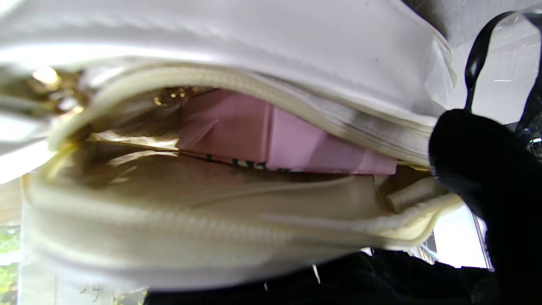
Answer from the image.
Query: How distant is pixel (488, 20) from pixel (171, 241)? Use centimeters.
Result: 20.3 cm.
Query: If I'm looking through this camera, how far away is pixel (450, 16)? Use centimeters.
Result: 13.2 cm.
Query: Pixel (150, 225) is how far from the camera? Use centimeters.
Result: 5.5 cm.
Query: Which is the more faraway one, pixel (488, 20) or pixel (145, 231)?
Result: Pixel (488, 20).
